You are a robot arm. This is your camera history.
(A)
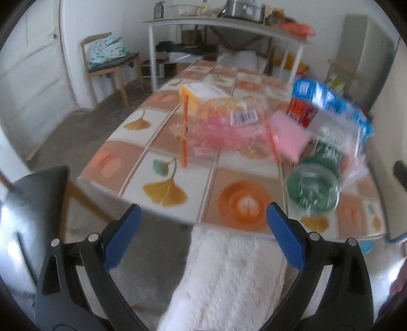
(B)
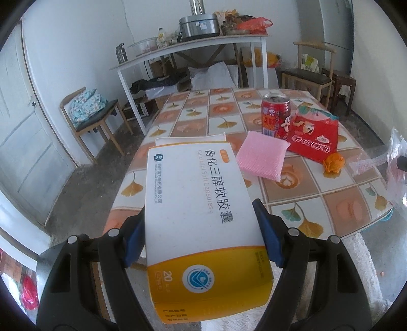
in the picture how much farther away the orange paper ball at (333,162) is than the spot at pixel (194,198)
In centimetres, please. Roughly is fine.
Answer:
roughly 12 centimeters
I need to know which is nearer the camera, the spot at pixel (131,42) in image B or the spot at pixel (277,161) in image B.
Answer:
the spot at pixel (277,161) in image B
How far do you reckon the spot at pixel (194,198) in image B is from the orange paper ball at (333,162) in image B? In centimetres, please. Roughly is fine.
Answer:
roughly 28 centimeters
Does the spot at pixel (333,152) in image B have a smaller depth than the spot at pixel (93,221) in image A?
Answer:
yes
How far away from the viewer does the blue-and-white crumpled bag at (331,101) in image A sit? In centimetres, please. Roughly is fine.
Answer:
roughly 18 centimeters
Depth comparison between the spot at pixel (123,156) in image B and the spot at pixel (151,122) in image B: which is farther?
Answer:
the spot at pixel (151,122) in image B
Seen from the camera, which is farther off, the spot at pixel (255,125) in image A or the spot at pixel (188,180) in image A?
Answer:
the spot at pixel (255,125) in image A
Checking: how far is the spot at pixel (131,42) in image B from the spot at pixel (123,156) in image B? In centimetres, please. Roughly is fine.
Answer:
roughly 194 centimeters
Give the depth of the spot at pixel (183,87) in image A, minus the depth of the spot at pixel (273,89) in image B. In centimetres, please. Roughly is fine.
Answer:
-25 centimeters
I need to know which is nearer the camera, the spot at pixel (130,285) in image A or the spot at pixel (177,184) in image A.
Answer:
the spot at pixel (177,184) in image A
